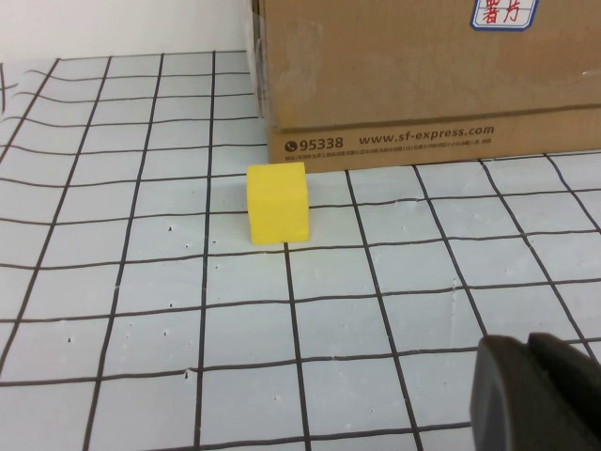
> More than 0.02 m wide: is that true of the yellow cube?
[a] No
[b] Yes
[b]
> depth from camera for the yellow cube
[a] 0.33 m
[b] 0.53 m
[a]
